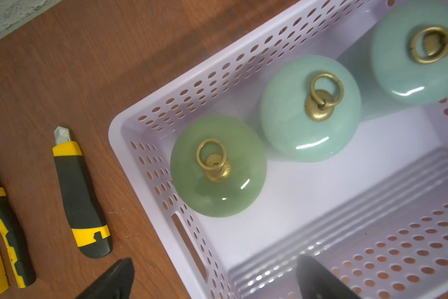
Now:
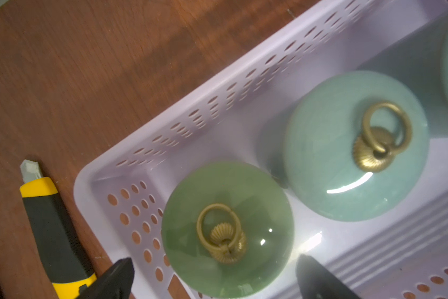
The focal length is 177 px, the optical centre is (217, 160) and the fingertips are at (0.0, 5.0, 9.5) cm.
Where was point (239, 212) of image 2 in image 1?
[225, 146]
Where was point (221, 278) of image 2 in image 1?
[210, 194]
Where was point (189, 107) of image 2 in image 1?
[193, 77]
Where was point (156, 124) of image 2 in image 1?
[169, 88]
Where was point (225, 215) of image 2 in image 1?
[216, 148]
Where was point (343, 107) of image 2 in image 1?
[298, 77]
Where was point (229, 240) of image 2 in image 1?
[218, 163]
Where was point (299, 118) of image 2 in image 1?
[270, 85]
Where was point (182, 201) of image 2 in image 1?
[187, 139]
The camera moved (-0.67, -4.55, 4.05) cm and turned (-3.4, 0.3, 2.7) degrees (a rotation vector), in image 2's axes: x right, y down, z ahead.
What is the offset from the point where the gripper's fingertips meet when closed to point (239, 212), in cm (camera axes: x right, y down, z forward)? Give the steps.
Match in image 1: (225, 146)
Lens distortion: small
Without the rotation = (225, 146) rotated by (3.4, -0.3, -2.7) degrees = (223, 135)
Disparity in y = 135 - 212 = -77 px
Pixels from centre = 135 - 160 = -25 px
Depth = (focal length * move down - pixels from centre * move ahead) / disparity = (177 * (-4.55) - (-25) * 4.05) / (-77) = (-805.35 - (-101.25)) / (-77) = -704.1 / (-77) = 9.1 cm
Right of the camera: about 1.1 cm
Down from the camera: about 2.5 cm
From the fingertips = (right, down, depth) - fingertips = (1.1, 2.5, 9.1) - (0.0, 5.0, 9.5) = (1.1, -2.5, -0.4) cm
Would closing now pinch that exact spot? no
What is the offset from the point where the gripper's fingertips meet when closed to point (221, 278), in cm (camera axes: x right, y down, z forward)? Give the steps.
Match in image 1: (210, 194)
Lens distortion: small
Without the rotation = (210, 194) rotated by (3.4, -0.3, -2.7) degrees = (210, 184)
Disparity in y = 184 - 278 = -94 px
Pixels from centre = 184 - 160 = 24 px
Depth = (focal length * move down - pixels from centre * move ahead) / disparity = (177 * (-4.55) - 24 * 4.05) / (-94) = (-805.35 - 97.2) / (-94) = -902.55 / (-94) = 9.6 cm
Right of the camera: about 0.3 cm
Down from the camera: about 6.0 cm
From the fingertips = (right, down, depth) - fingertips = (0.3, 6.0, 9.6) - (0.0, 5.0, 9.5) = (0.3, 1.0, 0.1) cm
Would closing now pinch that exact spot? yes
